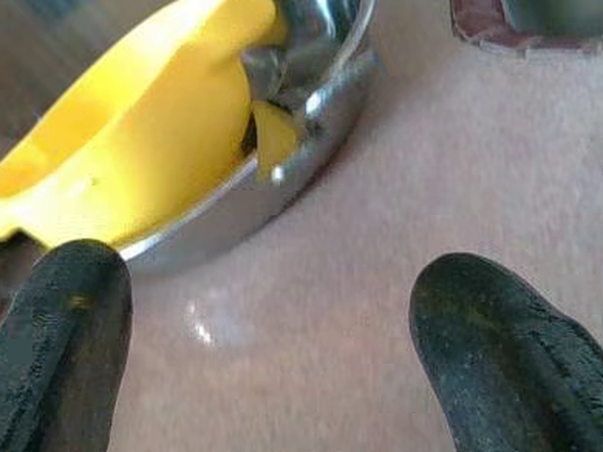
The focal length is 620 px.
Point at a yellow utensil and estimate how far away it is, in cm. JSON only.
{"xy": [139, 140], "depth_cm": 19.0}
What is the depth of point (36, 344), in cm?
7.0
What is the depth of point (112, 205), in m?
0.197
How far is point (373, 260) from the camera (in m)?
0.159
